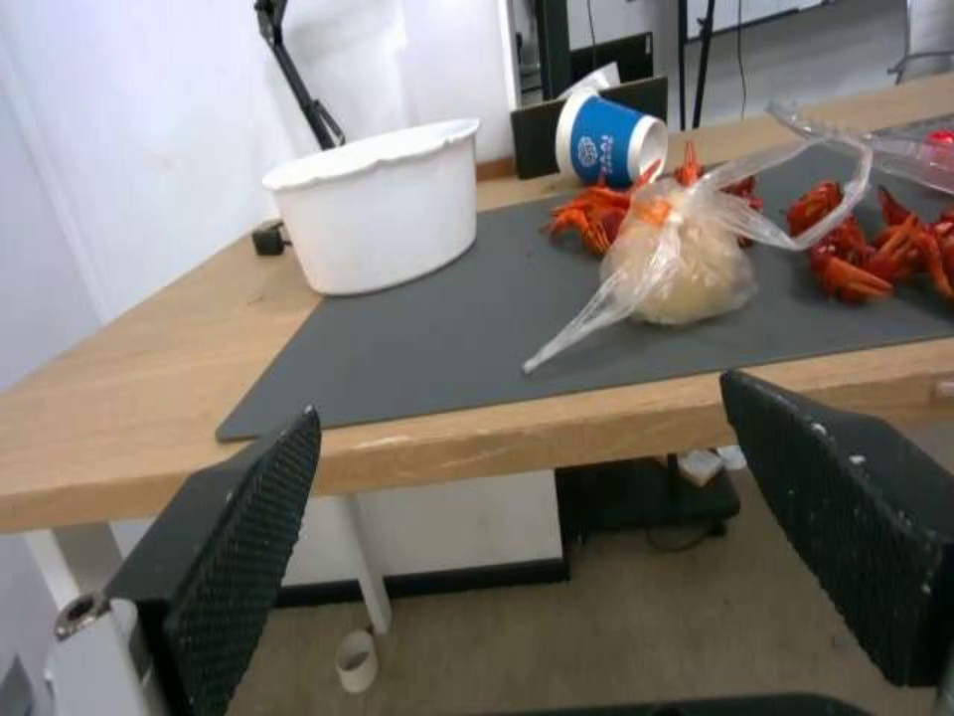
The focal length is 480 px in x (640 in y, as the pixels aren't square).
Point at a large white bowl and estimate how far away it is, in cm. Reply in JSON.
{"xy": [379, 210], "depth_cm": 42.5}
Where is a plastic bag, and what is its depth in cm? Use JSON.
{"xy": [674, 269], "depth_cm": 26.9}
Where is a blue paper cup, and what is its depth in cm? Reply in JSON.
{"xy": [607, 140], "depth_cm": 56.0}
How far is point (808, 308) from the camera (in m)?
0.283
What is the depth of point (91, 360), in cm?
48.0
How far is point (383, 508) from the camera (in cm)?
114.1
